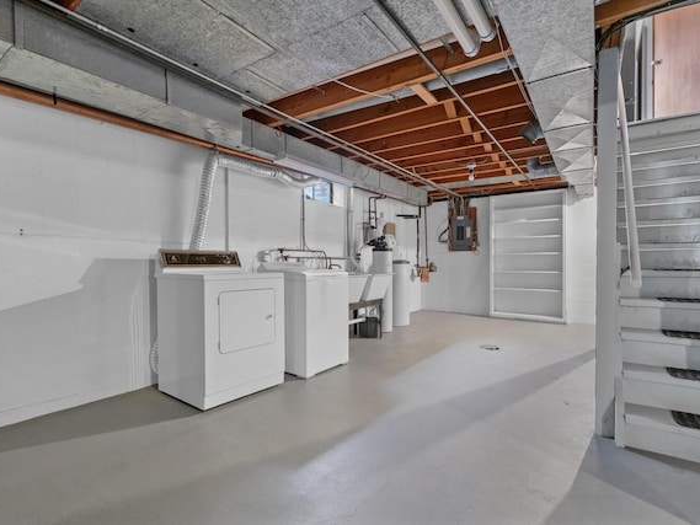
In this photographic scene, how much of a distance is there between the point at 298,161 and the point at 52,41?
7.38 feet

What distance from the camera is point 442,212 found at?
768 centimetres

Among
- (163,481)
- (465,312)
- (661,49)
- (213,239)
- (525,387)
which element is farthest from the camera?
(465,312)

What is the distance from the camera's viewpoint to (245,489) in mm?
1678

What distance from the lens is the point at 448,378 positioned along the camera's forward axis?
3.29 m

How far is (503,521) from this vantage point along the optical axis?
1.50 m

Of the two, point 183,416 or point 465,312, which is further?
point 465,312

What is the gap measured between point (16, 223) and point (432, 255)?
6.83 metres

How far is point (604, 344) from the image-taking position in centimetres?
229

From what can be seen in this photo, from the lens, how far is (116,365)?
9.31 ft

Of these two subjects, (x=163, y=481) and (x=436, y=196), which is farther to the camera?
(x=436, y=196)

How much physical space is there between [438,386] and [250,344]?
167 centimetres

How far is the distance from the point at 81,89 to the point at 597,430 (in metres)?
3.92

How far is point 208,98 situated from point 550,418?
339cm

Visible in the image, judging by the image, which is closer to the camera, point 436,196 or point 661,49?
point 661,49

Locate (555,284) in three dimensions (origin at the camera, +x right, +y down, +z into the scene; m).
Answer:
(3.80, 0.41, 6.56)

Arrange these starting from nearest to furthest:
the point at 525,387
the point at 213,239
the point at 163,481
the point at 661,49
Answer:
the point at 163,481, the point at 525,387, the point at 213,239, the point at 661,49

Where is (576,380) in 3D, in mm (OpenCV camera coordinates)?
(2069, 1082, 3251)

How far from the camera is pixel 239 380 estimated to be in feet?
9.07

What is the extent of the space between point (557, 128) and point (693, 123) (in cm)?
141

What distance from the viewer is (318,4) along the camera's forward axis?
172 cm

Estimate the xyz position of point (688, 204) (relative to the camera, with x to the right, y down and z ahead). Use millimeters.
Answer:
(2636, -452, 2804)

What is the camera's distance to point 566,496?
1.68m
